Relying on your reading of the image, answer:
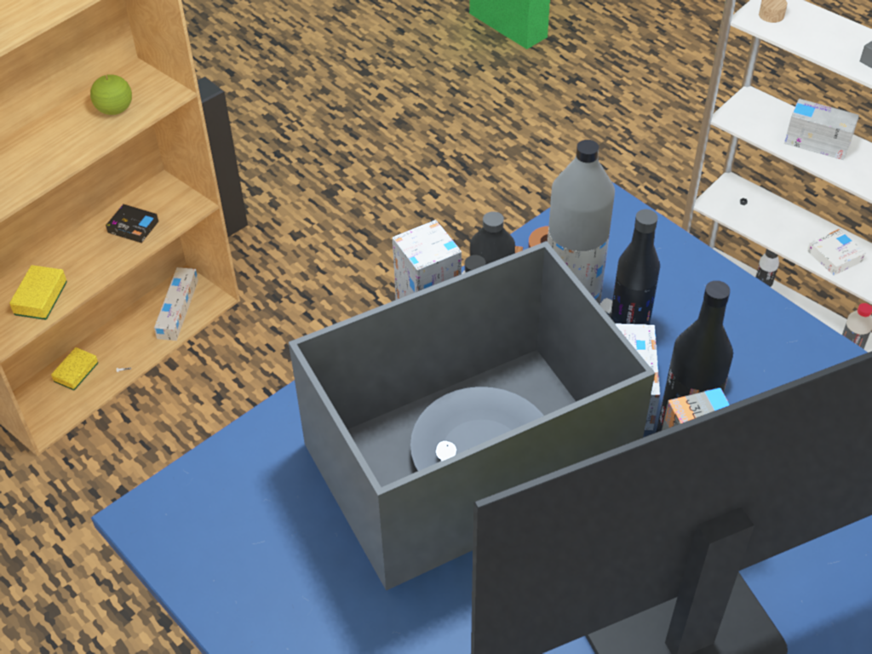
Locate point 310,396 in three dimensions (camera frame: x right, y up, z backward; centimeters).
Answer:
(-15.9, -8.8, -156.3)

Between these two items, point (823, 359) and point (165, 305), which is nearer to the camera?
point (823, 359)

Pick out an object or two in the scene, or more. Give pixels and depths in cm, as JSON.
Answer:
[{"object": "key", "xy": [445, 450], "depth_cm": 168.7}]

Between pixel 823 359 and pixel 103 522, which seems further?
pixel 823 359

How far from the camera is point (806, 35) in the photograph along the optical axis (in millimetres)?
2390

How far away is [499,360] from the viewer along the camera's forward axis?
1.805 m

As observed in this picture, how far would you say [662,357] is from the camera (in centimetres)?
182.6

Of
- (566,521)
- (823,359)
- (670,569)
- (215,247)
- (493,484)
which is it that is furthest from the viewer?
(215,247)

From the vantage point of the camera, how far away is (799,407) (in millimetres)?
1219

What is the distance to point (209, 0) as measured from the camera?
3788 mm

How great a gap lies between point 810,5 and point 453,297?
123.4cm

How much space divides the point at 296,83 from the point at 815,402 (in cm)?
253.4

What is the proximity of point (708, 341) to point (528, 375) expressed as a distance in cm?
33.0

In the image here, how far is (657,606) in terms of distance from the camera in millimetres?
1548

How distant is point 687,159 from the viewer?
10.775ft

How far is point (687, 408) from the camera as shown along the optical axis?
1520mm

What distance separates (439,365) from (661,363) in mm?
335

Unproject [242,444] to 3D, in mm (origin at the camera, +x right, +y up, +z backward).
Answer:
(-271, -165, -1731)
